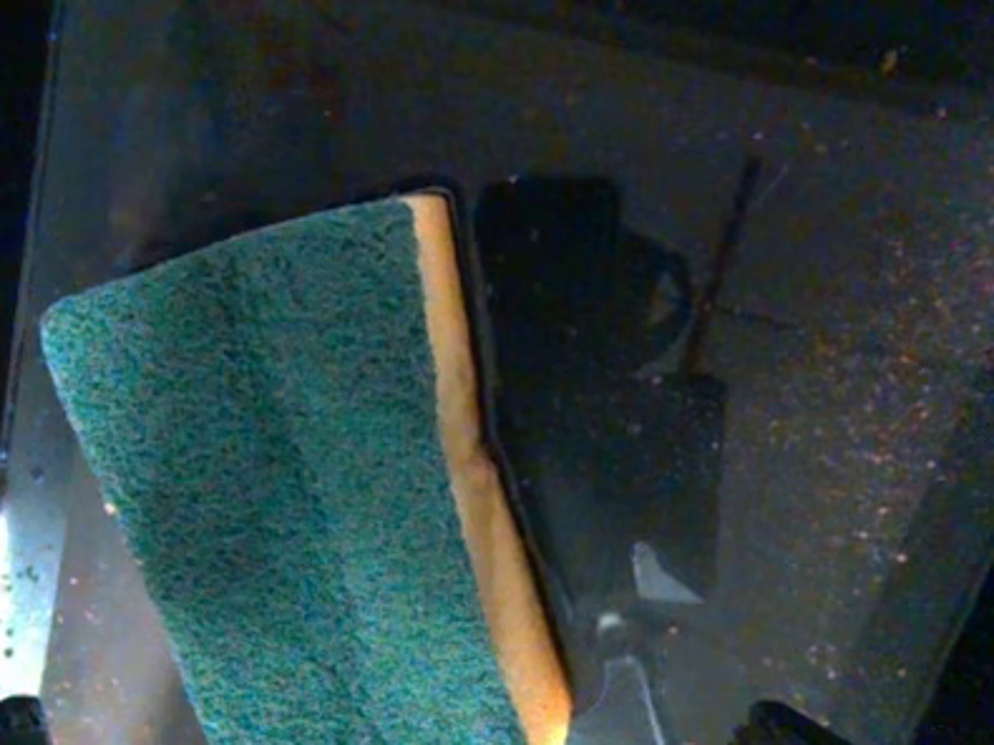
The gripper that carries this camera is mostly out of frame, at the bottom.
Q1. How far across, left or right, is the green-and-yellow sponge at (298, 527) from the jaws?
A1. 12 mm left.

